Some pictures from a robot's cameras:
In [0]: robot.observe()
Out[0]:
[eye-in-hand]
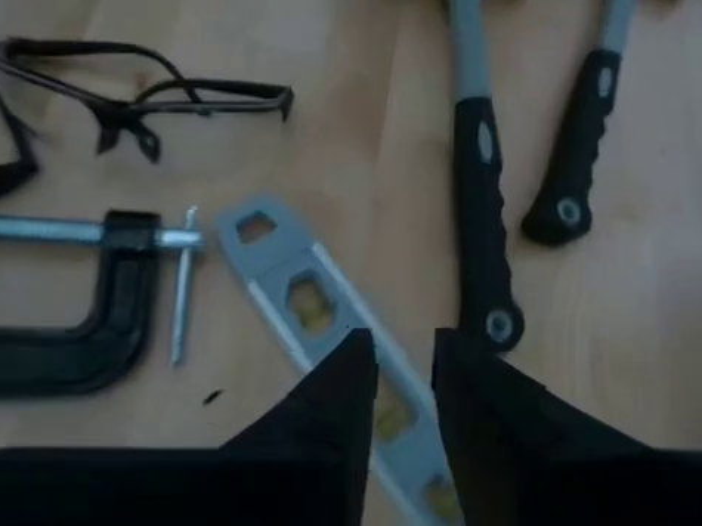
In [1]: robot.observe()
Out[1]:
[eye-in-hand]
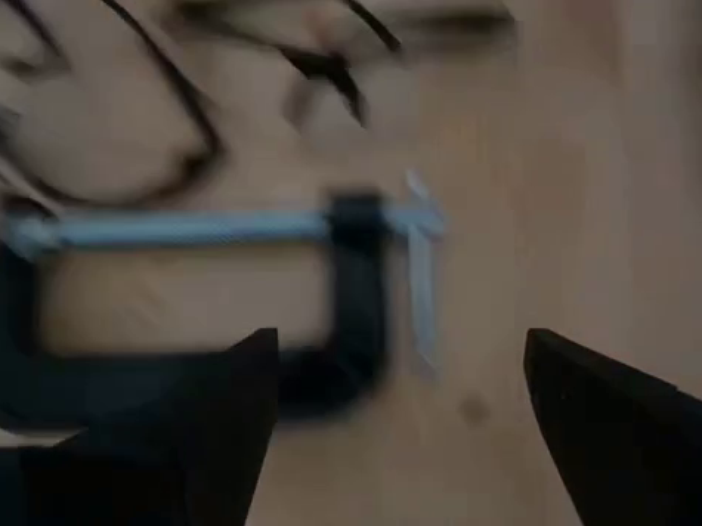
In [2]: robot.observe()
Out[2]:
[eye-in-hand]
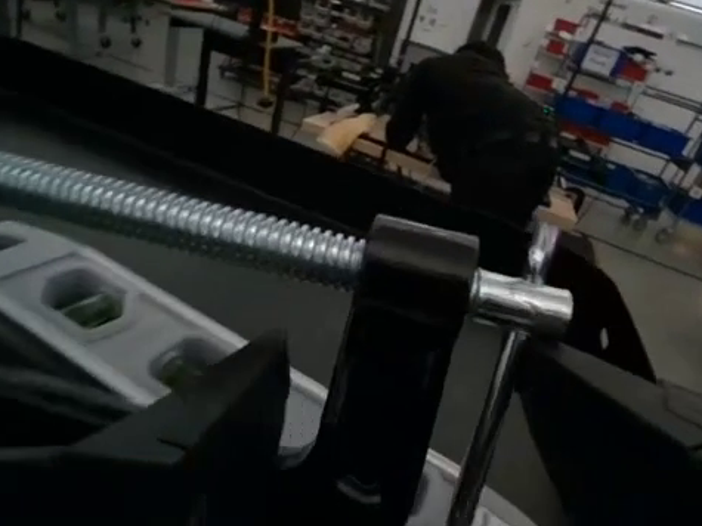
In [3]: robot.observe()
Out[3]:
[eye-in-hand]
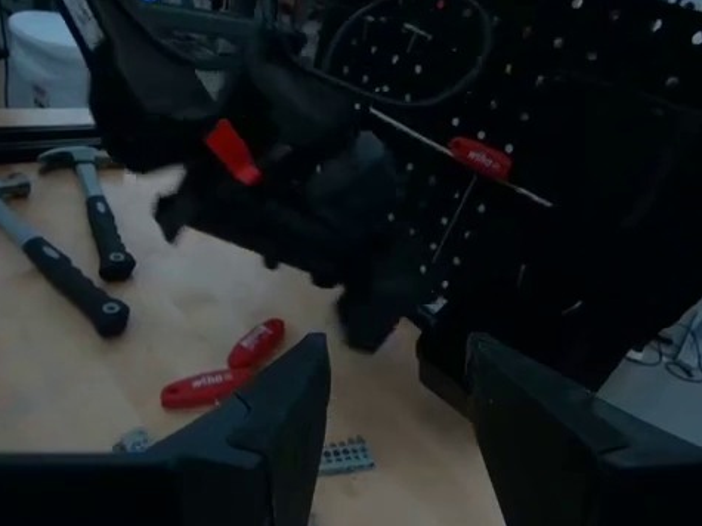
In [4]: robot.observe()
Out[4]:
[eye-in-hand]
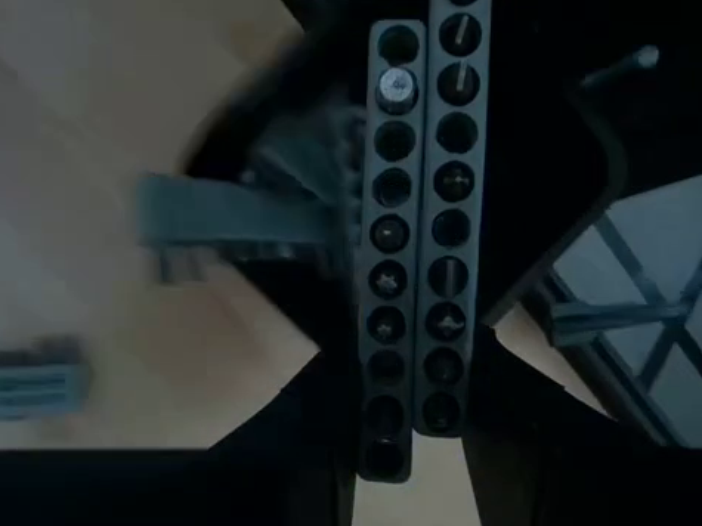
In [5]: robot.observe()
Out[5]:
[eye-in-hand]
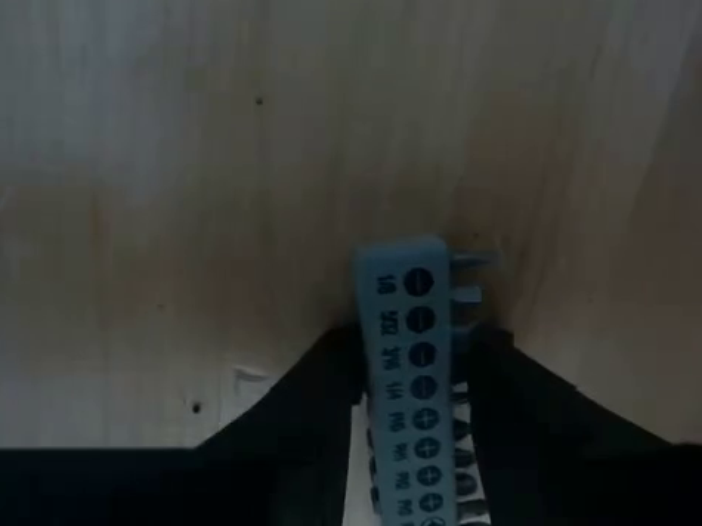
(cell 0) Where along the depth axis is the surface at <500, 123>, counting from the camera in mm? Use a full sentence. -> The distance between the lens and the surface at <500, 123> is 296 mm.
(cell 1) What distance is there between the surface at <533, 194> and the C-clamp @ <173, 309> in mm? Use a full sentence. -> The distance from the surface at <533, 194> to the C-clamp @ <173, 309> is 146 mm.
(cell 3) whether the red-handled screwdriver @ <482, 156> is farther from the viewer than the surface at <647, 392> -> no
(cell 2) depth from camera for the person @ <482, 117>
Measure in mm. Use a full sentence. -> The depth of the person @ <482, 117> is 1474 mm.
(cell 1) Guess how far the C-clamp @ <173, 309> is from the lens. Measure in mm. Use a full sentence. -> In camera coordinates, the C-clamp @ <173, 309> has a depth of 180 mm.
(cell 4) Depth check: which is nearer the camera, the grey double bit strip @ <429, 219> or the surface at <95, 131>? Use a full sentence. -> Of the grey double bit strip @ <429, 219> and the surface at <95, 131>, the lower depth value goes to the grey double bit strip @ <429, 219>.
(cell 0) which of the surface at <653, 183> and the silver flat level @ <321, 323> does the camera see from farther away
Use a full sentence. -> Of the two, the surface at <653, 183> and the silver flat level @ <321, 323>, the farther is the surface at <653, 183>.
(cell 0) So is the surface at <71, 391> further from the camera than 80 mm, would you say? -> yes
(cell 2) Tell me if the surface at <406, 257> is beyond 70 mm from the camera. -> yes
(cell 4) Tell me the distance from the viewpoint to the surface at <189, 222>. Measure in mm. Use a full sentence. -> The z-distance from the camera to the surface at <189, 222> is 123 mm.
